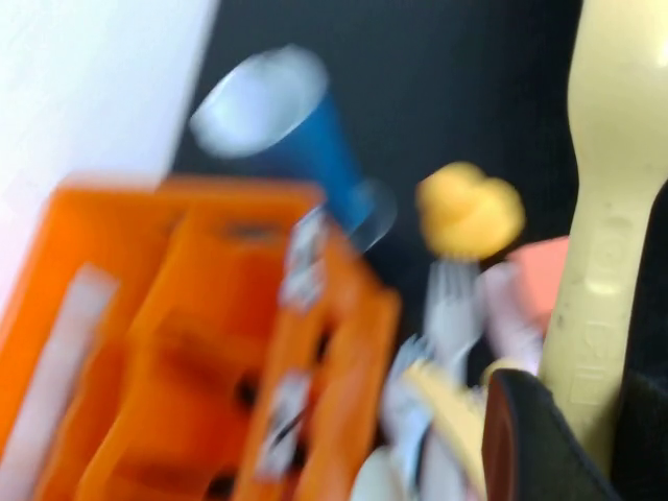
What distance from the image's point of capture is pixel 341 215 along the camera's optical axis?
0.418m

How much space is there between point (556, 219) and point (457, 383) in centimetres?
12.6

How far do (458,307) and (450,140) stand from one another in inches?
5.33

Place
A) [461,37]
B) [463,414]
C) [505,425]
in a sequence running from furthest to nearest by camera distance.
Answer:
[461,37], [463,414], [505,425]

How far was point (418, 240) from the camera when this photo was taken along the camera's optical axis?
424 millimetres

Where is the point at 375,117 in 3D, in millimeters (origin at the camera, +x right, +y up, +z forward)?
(34, 108, 480)

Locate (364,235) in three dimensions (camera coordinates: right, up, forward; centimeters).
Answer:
(2.4, 1.6, 43.9)

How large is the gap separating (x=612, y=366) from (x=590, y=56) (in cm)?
5.5

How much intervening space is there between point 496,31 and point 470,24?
0.023 metres

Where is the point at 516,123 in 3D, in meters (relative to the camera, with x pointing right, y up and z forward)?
(0.127, 0.092, 0.432)

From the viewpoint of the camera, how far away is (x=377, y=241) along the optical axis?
43.5cm

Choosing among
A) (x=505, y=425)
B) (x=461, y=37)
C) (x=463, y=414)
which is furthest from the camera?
(x=461, y=37)

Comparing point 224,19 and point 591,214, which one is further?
point 224,19

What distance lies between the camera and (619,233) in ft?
0.373

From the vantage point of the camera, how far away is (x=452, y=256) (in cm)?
40.4

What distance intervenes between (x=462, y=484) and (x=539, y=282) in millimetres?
113

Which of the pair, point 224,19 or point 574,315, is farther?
point 224,19

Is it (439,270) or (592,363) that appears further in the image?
(439,270)

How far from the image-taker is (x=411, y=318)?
0.398 meters

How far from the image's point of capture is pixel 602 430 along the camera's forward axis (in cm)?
11.4

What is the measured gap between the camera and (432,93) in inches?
18.45

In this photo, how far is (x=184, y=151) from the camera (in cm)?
54.3

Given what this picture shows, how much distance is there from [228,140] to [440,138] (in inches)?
6.49
